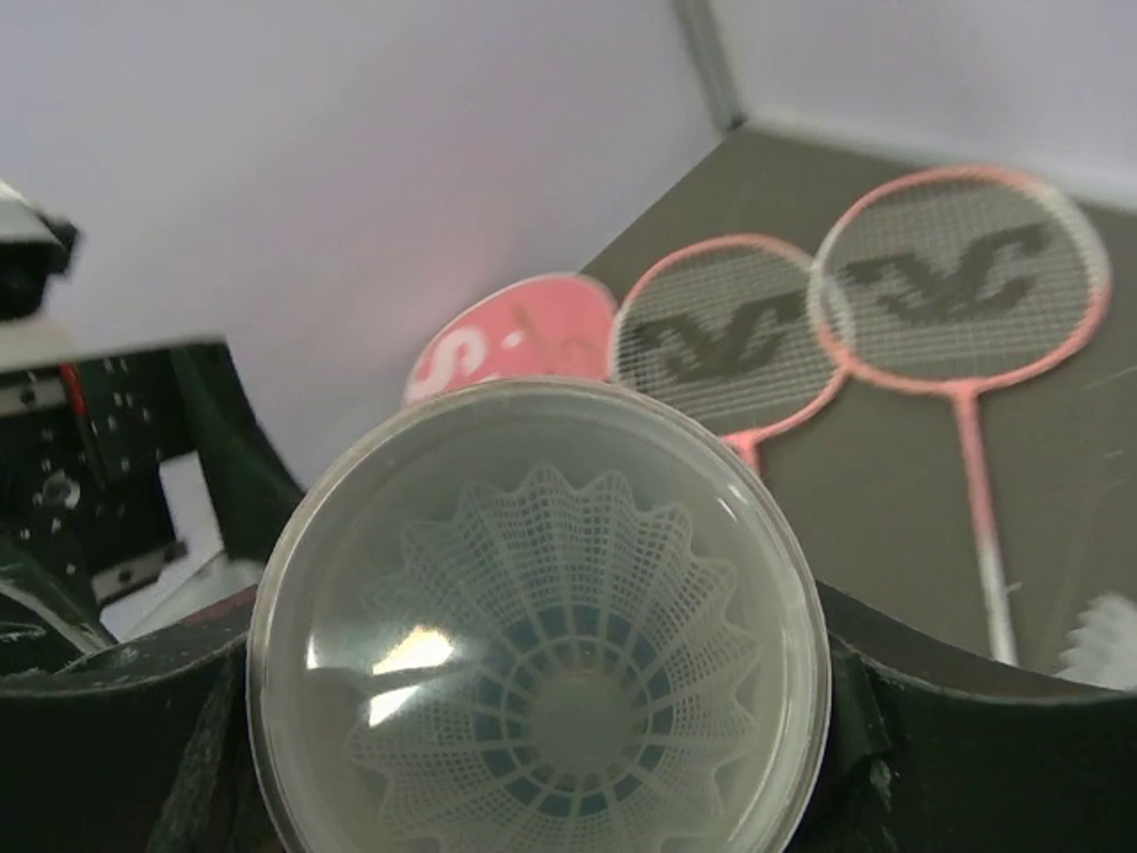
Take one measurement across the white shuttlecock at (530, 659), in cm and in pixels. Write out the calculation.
Actual size ≈ 4.4 cm
Endpoints: (386, 659), (757, 659)
Size in the image = 757 - 386 = 371 px
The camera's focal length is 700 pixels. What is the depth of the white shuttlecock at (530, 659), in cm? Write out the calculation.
Depth = focal length × actual size / size in the image = 700 × 4.4 / 371 = 8.3 cm
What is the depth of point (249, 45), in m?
0.556
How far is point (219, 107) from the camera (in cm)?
56.6
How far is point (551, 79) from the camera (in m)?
0.703
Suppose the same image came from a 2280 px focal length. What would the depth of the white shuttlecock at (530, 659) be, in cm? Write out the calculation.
Depth = focal length × actual size / size in the image = 2280 × 4.4 / 371 = 27.0 cm
